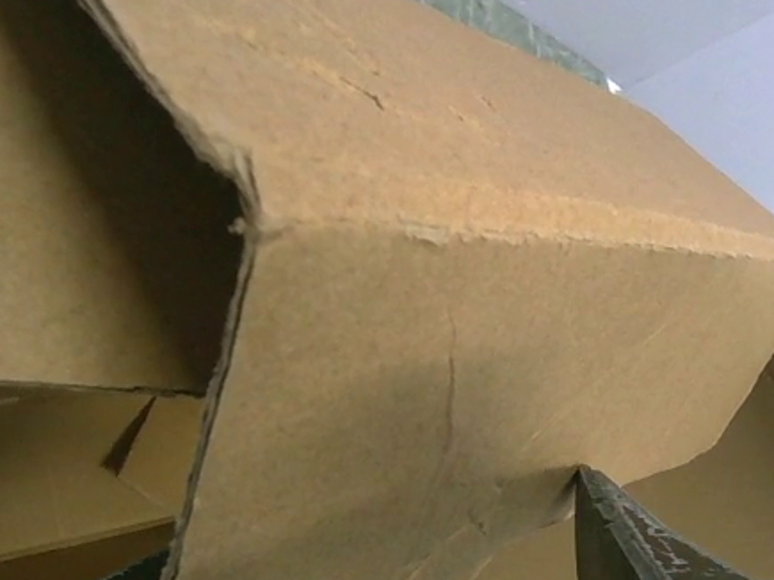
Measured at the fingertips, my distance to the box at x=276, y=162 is 9.6 centimetres.
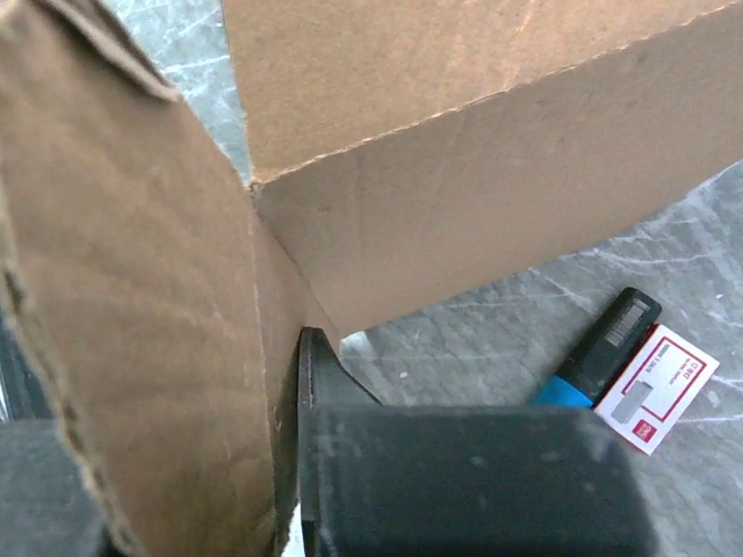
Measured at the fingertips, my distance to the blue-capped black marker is 23.0 centimetres.
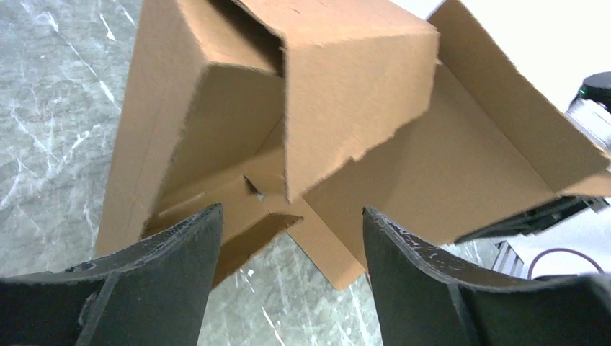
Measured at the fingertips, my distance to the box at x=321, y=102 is 5.5 centimetres.
